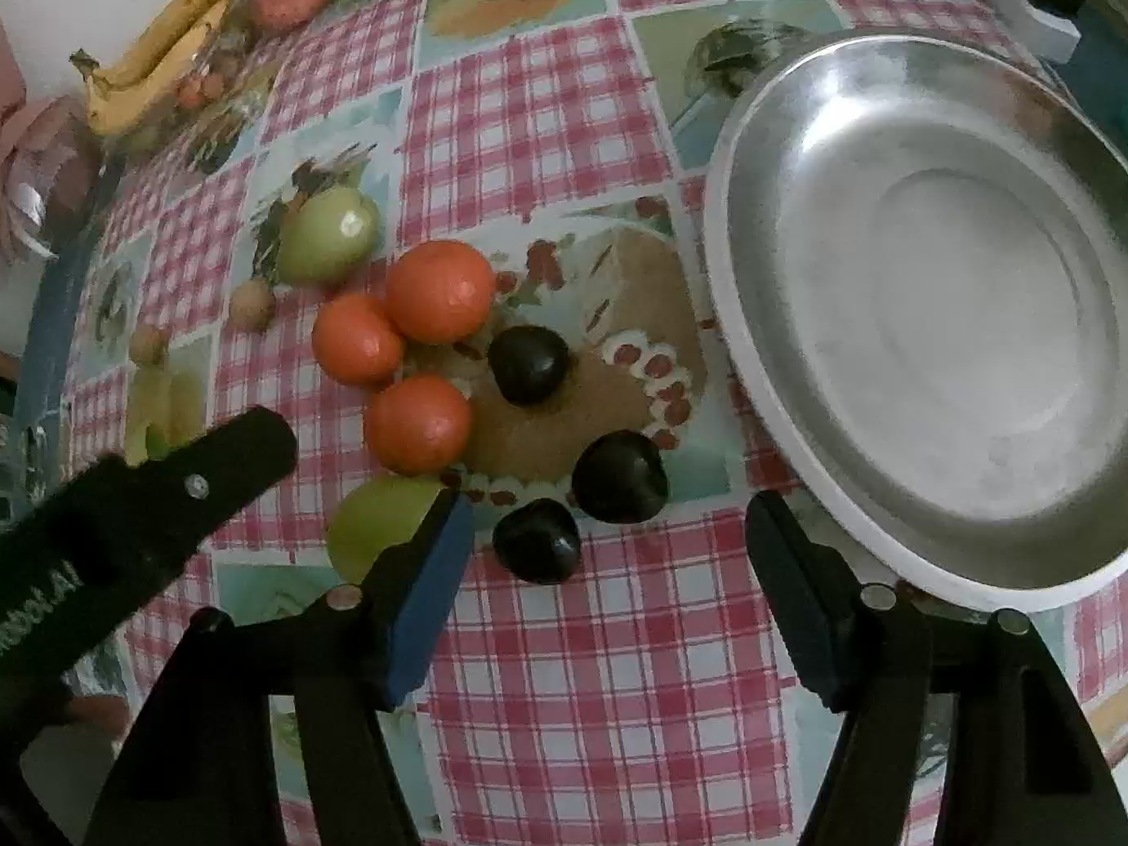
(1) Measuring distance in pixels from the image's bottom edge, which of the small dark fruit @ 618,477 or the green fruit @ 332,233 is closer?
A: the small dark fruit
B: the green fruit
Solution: A
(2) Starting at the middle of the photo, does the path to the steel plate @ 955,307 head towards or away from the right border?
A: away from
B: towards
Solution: B
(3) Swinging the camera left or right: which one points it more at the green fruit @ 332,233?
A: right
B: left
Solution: B
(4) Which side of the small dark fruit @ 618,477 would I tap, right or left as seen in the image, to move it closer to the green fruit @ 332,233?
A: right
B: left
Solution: A
